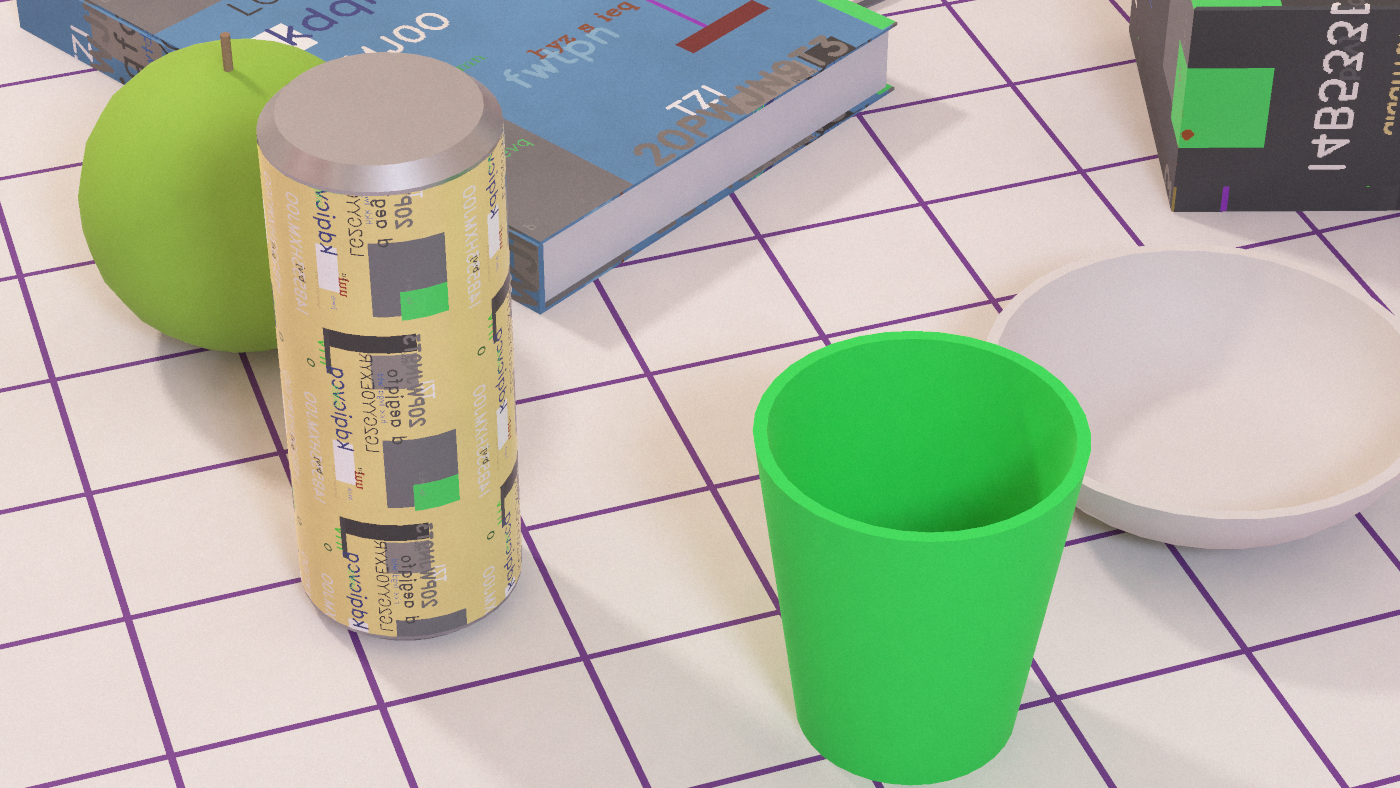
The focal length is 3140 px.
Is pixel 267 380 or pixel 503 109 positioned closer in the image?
pixel 267 380

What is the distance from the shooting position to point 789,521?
0.661 m

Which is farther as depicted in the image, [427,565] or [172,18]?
[172,18]

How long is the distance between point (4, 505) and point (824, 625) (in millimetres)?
225

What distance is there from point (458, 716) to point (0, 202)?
25.1 cm

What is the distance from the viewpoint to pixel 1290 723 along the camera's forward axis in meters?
0.717

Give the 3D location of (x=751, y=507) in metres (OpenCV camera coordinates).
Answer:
(0.013, 0.028, 0.777)

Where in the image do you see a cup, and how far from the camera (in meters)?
(911,605), 0.658 meters

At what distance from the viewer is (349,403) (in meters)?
0.691

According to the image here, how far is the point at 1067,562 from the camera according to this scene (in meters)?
0.761

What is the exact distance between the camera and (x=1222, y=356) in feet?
2.666

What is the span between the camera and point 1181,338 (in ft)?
2.672

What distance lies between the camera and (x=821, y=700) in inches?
27.32

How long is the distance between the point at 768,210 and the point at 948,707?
0.233m

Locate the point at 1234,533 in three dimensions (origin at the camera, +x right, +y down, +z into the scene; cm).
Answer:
(12.5, 3.3, 73.2)

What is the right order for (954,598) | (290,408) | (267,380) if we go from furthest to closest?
1. (267,380)
2. (290,408)
3. (954,598)

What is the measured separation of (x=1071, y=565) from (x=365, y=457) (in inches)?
6.99

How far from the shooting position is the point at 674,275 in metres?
0.855
